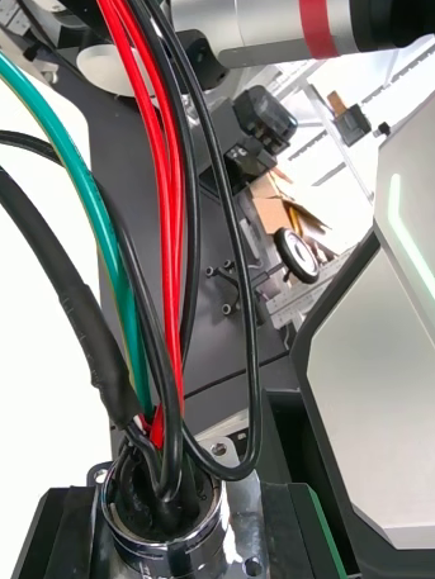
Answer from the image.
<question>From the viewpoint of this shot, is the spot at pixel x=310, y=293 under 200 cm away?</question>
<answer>Nope.</answer>
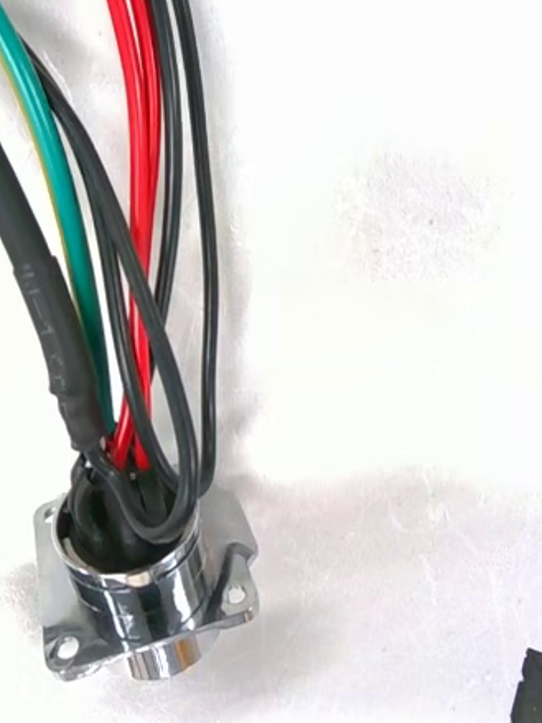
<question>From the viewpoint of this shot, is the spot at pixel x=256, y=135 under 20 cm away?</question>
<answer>Yep.</answer>
